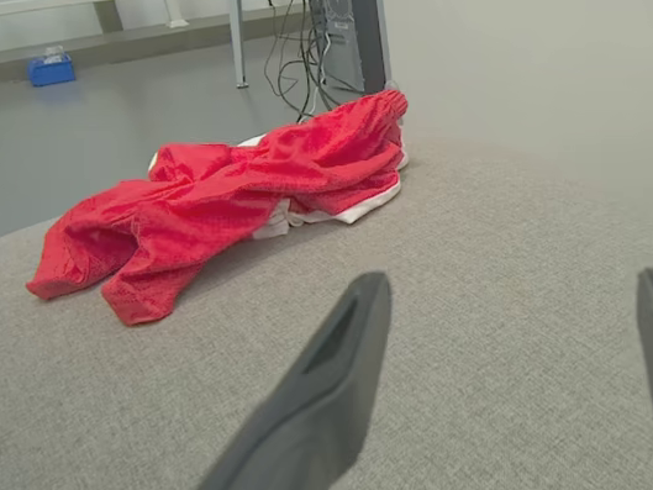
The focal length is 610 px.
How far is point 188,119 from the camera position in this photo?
74.27 inches

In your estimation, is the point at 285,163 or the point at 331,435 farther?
the point at 285,163

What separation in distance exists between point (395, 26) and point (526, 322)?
93.4 cm

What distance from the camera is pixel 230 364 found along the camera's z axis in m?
0.307

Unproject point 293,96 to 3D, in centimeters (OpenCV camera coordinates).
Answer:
(-9.7, -46.2, 199.5)

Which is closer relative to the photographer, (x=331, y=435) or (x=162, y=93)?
(x=331, y=435)

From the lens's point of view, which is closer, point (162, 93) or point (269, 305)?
point (269, 305)

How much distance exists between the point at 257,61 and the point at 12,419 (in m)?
2.178

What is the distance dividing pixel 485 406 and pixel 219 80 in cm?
208.4

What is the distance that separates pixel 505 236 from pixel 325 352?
296 mm

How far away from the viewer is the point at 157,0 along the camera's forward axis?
2.373 meters

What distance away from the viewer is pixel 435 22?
3.303 feet

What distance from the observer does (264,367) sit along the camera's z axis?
0.298 metres

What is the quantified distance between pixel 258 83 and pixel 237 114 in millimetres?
299

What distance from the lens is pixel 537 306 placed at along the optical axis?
0.294m

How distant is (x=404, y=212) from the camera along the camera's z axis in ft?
1.362

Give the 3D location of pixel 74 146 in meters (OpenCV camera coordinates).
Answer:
(-0.623, -0.256, 1.795)

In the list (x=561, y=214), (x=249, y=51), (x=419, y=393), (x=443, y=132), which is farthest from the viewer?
(x=249, y=51)

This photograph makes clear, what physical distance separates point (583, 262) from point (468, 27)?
2.314 feet

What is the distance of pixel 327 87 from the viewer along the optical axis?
6.269ft

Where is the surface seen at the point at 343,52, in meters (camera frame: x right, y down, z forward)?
(0.049, -0.551, 1.789)

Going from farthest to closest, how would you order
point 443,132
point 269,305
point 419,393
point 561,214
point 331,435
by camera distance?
1. point 443,132
2. point 561,214
3. point 269,305
4. point 419,393
5. point 331,435

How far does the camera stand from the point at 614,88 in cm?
71.0
